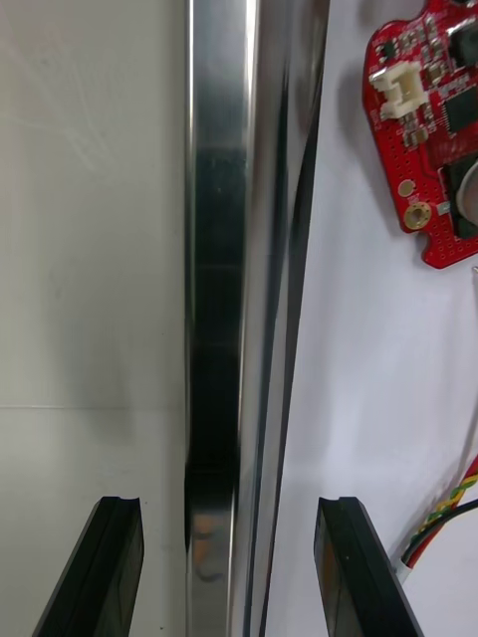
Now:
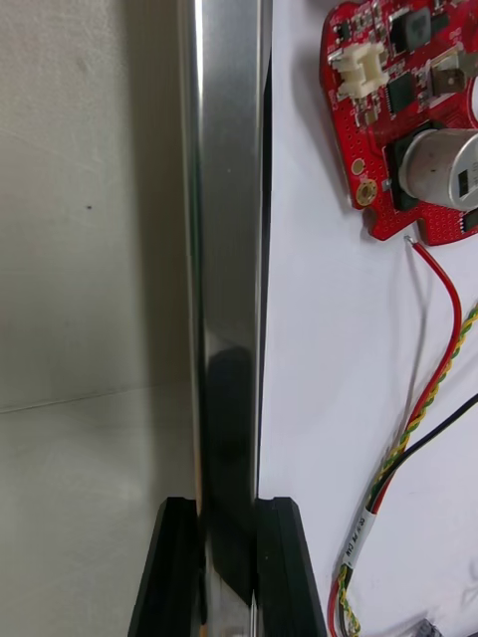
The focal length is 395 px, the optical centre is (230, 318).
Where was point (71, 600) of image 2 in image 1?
out of view
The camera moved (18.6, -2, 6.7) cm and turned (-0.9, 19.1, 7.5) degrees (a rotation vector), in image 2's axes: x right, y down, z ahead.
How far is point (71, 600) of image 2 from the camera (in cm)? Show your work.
In image 1: out of view, so can't triangulate
Depth ≈ 11.3 cm
